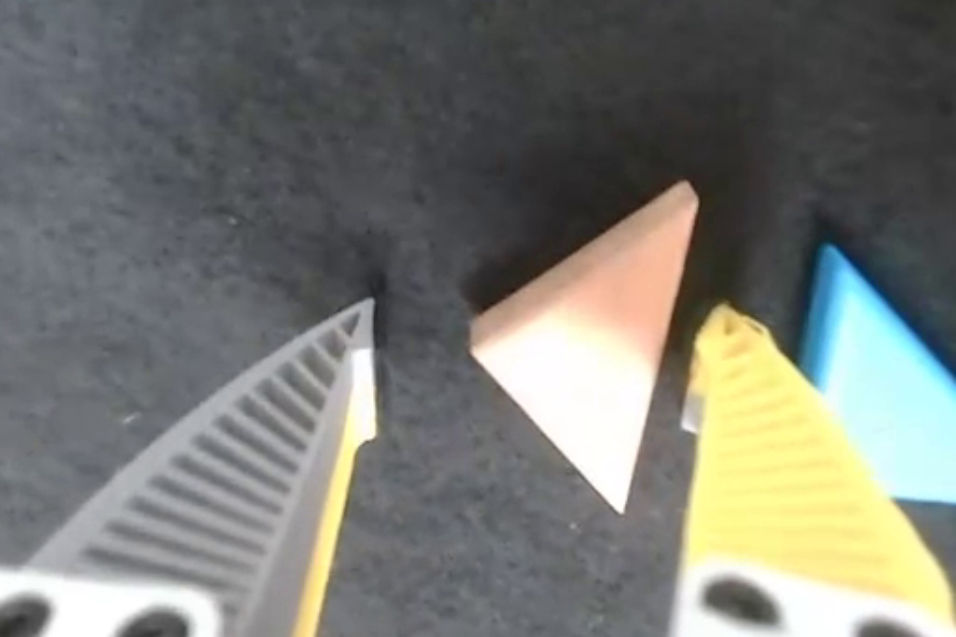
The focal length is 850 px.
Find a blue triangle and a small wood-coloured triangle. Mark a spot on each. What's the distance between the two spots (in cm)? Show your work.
Blue triangle: pixel (891, 389), depth ~ 11.3 cm
Small wood-coloured triangle: pixel (589, 344), depth ~ 11.2 cm
Offset across the image ~ 4.0 cm
Depth offset = 11.3 - 11.2 = 0.1 cm
Total distance = sqrt(offset across the image**2 + depth offset**2) = sqrt(4.0**2 + 0.1**2) = 4.0 cm
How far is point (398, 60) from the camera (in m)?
0.10
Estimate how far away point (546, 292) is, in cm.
11.1
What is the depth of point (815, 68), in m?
0.10
